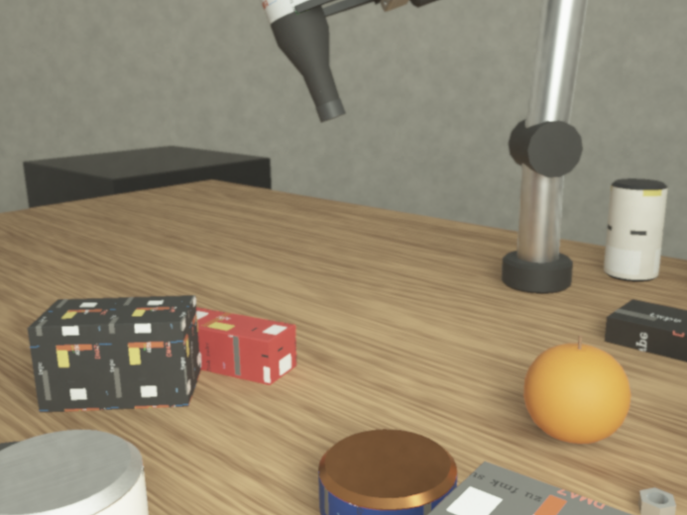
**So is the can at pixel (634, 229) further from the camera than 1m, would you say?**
no

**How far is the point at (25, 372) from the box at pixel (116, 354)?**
They're about 0.142m apart.

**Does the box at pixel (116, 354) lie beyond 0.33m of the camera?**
yes

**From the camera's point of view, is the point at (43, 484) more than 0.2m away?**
yes

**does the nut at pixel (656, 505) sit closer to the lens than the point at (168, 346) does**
yes

